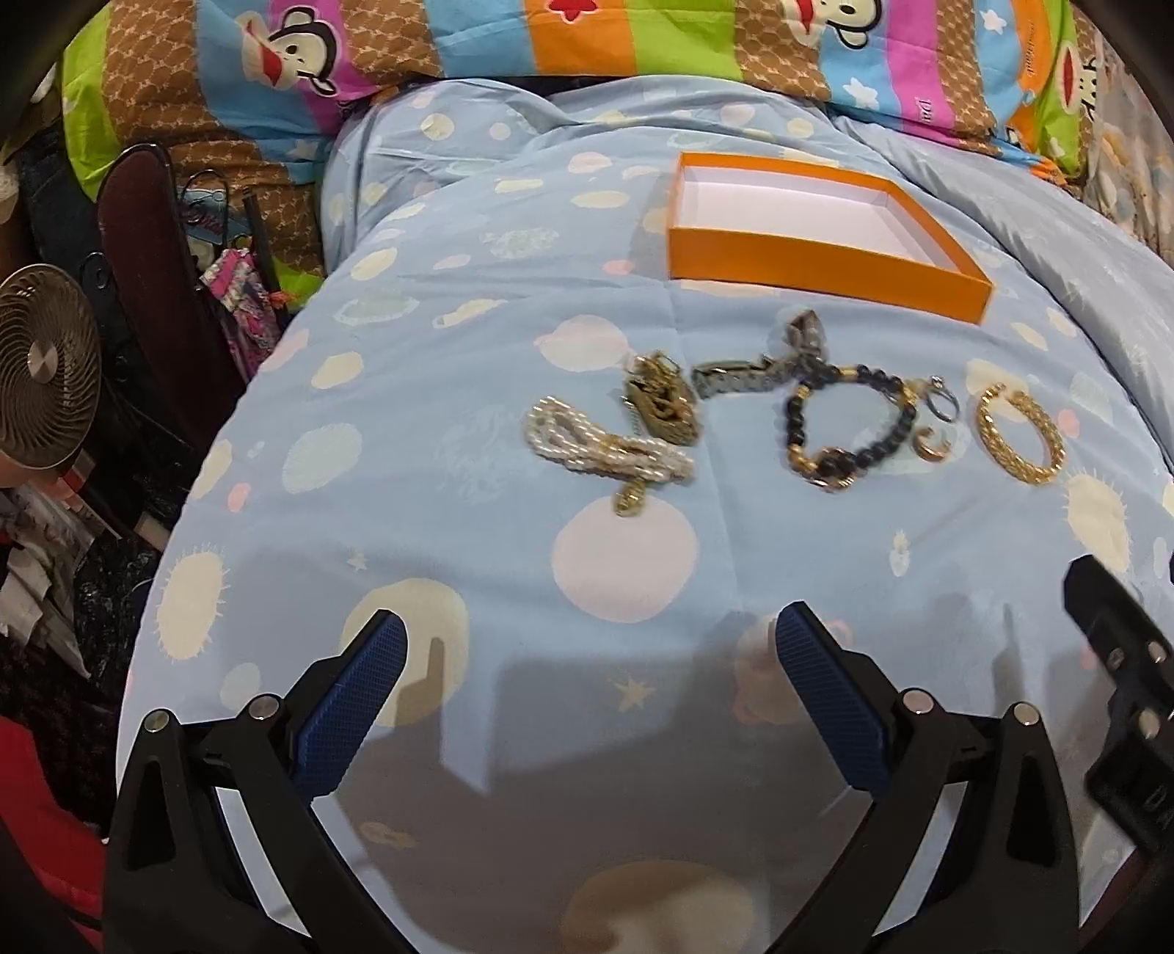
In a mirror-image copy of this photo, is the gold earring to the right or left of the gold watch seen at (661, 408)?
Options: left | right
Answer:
left
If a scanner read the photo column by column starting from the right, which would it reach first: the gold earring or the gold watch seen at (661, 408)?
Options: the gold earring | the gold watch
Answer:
the gold earring
